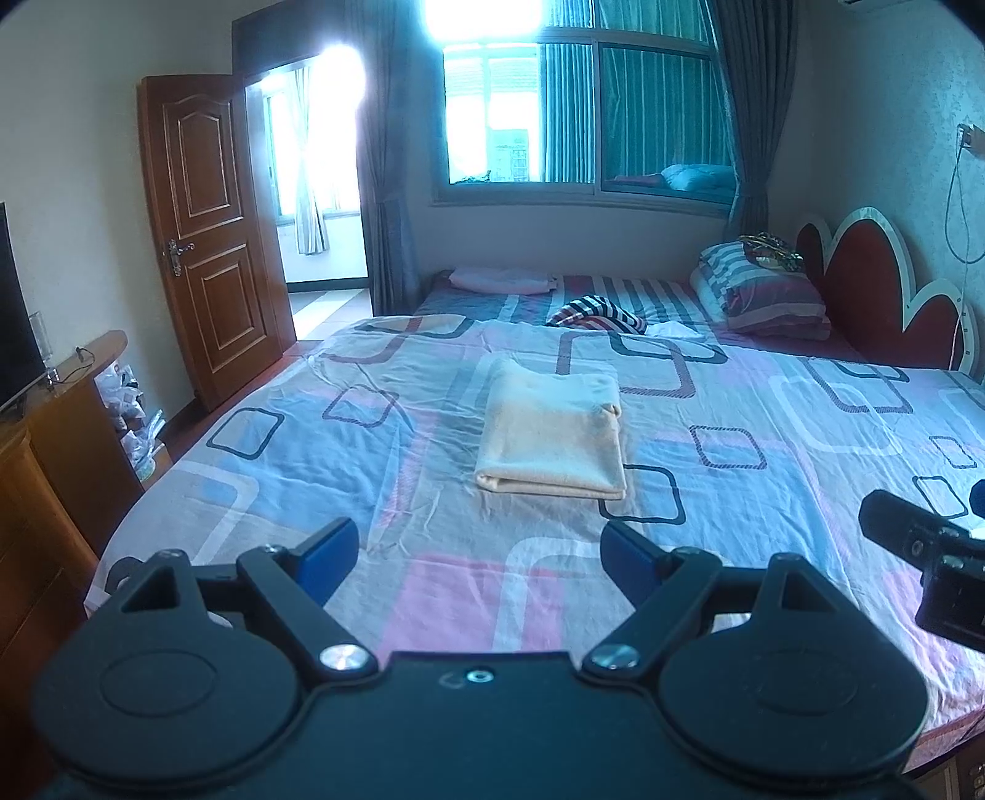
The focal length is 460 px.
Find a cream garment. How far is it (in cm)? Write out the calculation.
Position in the image: (553, 431)
Edge pixels: (484, 423), (620, 437)
Size in the image = √((620 - 484)² + (437 - 423)²) = 137 px
Real size ≈ 18.3 cm
Distance = focal length · real size / size in the image = 460 · 18.3 / 137 = 61.4 cm
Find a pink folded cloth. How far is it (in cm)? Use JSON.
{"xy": [499, 280], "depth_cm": 214.6}
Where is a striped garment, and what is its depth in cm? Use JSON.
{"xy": [600, 313], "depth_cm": 139.2}
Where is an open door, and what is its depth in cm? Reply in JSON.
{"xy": [209, 234], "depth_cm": 208.1}
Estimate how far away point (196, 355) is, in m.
2.185
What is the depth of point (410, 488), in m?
0.554
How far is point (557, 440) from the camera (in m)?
0.597
